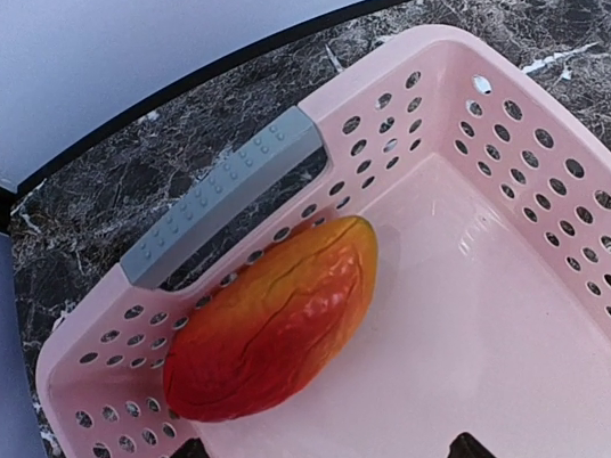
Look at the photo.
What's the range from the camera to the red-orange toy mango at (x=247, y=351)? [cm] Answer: Depth: 13.7 centimetres.
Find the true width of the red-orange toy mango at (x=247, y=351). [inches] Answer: Around 1.9 inches, I'd say.
